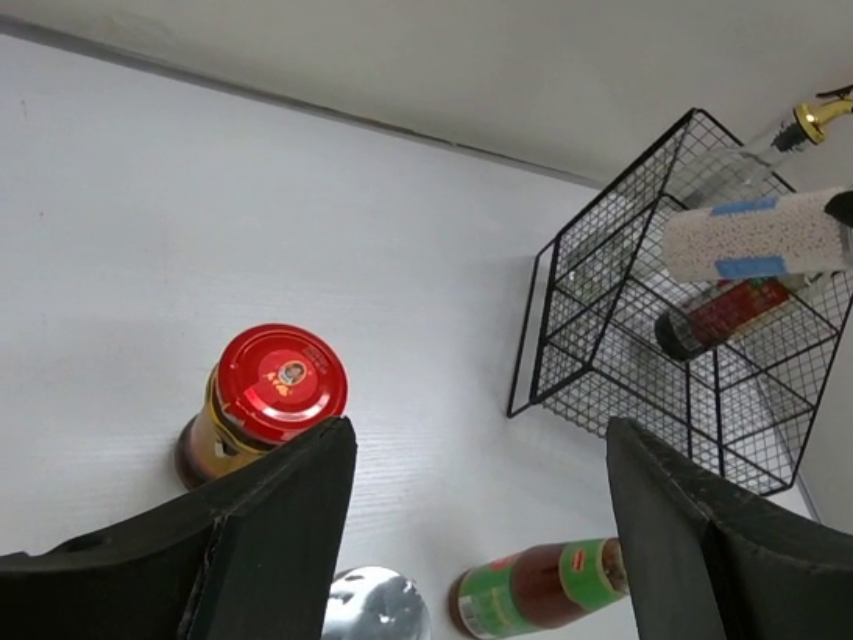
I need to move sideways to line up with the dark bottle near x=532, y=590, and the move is twenty-four millimetres to the right.
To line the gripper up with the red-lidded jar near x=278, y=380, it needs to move one hundred four millimetres to the left.
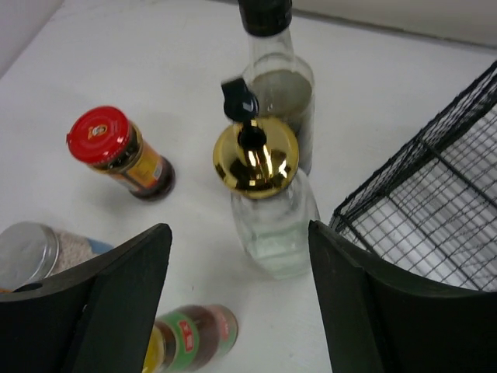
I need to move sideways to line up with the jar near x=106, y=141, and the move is one hundred thirty-four millimetres to the left.
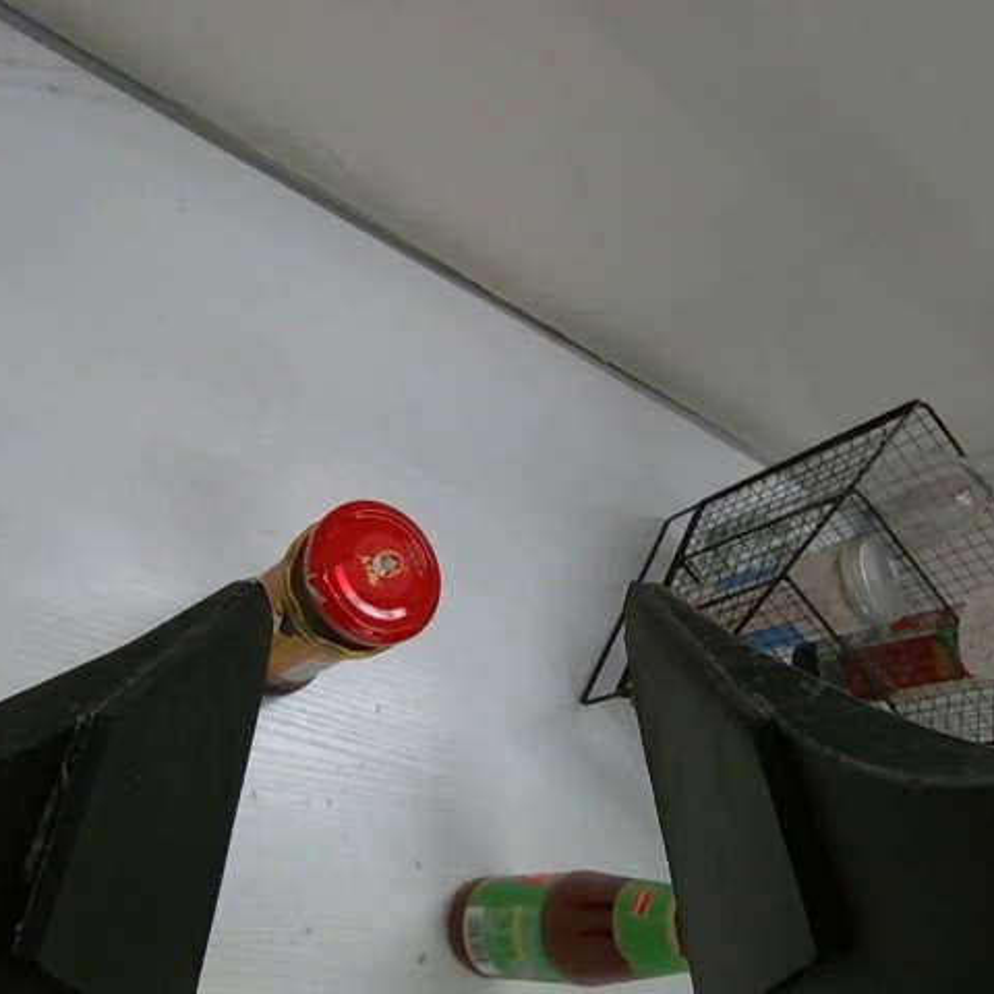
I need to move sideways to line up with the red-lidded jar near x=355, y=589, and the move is forty-five millimetres to the left.
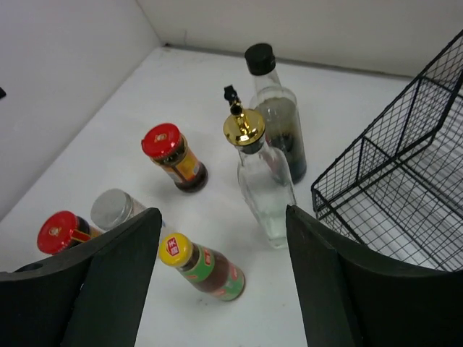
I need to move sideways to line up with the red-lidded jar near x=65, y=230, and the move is two hundred thirty-six millimetres to the left.
